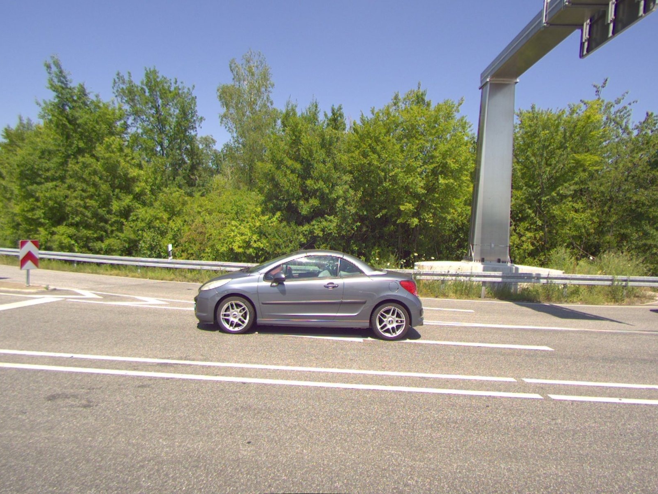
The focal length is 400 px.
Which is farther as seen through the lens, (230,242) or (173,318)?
(230,242)

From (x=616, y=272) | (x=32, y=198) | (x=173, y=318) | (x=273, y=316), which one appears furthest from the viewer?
(x=32, y=198)

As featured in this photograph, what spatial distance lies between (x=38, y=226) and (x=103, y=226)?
13.8 ft

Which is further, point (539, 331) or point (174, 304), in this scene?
point (174, 304)

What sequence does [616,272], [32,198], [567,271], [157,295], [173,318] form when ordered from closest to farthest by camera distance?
[173,318] < [157,295] < [616,272] < [567,271] < [32,198]

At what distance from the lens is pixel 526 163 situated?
64.2 ft

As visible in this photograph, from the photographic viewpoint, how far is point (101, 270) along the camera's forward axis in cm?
1672

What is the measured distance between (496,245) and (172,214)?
1490 cm

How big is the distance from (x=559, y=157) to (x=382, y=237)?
8.51 meters

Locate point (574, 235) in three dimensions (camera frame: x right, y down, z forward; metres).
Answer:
(13.33, -0.58, 22.76)

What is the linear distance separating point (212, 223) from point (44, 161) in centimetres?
1017

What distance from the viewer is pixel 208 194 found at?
2232 centimetres

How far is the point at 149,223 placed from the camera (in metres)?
18.2

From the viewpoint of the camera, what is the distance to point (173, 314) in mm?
7995

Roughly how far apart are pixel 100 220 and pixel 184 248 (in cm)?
544

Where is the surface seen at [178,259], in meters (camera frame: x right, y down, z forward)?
(-5.87, 0.46, 15.51)

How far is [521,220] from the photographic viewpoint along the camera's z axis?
20.6 m

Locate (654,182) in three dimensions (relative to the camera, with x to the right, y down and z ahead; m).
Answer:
(14.13, -2.66, 18.40)

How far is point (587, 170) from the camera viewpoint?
20.1 m

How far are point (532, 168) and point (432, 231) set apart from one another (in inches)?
211

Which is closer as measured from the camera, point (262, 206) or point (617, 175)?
point (262, 206)

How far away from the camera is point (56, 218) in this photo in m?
20.9

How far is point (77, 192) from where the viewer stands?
1852cm
